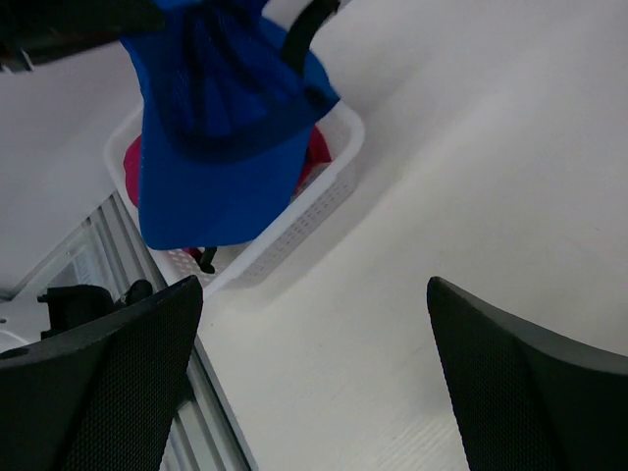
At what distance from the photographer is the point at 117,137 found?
21.98 inches

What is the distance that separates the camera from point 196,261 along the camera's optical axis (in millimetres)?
456

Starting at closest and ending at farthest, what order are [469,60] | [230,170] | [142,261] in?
1. [230,170]
2. [469,60]
3. [142,261]

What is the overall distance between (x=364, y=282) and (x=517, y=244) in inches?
6.33

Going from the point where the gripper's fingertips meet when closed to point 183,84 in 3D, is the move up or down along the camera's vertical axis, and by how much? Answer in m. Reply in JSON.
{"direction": "up", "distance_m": 0.126}

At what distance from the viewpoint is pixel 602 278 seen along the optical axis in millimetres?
339

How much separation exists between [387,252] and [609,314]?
0.688 ft

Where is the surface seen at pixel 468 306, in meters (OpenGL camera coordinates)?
(0.043, -0.020, -0.110)

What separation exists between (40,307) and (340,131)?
0.37 meters

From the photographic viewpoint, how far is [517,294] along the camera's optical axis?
362 mm

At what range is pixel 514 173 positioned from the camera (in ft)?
1.33

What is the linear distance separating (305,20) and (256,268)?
0.26 m

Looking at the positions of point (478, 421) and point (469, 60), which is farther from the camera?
point (469, 60)

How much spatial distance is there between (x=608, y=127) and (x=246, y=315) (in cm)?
44.6

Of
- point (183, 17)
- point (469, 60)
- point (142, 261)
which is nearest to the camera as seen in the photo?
point (183, 17)

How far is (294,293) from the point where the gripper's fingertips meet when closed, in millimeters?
316

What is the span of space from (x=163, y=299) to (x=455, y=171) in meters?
0.39

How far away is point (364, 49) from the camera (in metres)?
0.57

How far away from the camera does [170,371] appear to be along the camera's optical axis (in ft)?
0.39

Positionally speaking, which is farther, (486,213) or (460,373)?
(486,213)

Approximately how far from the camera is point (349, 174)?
43.0 centimetres

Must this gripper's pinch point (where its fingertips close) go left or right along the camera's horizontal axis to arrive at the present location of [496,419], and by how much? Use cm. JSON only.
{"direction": "right", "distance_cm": 4.4}

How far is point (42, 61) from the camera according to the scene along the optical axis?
9.14 inches

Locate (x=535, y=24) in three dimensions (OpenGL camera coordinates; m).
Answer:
(0.265, 0.261, -0.463)

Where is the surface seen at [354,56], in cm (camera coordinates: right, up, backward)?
(5.4, 27.0, -56.8)

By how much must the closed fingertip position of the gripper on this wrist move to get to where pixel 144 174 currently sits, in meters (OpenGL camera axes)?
(-0.127, 0.064, -0.133)

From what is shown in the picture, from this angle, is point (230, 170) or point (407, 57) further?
point (407, 57)
